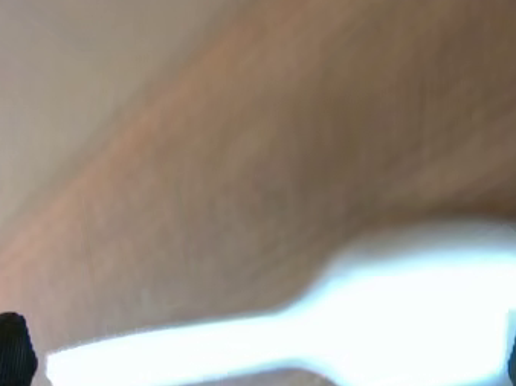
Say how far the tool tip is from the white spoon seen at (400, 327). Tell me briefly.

Close to 41 mm.

